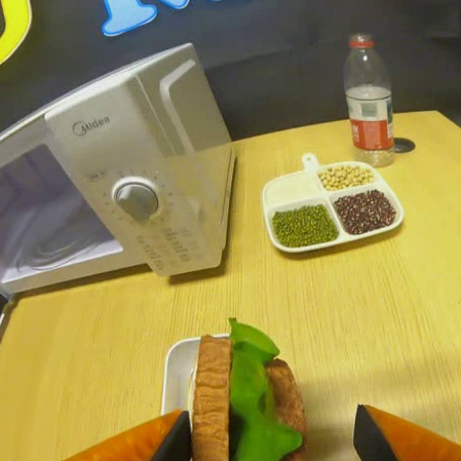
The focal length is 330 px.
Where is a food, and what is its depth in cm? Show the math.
Location: (302, 227)
Edges: (273, 232), (332, 221)
Size in pixels = √((332 - 273)² + (232 - 221)²) = 60 px
Real size ≈ 7.2 cm
Distance = focal length × real size / size in pixels = 330 × 7.2 / 60 = 39.6 cm
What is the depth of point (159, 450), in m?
0.106
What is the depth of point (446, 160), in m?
0.421
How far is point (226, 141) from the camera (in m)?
0.483
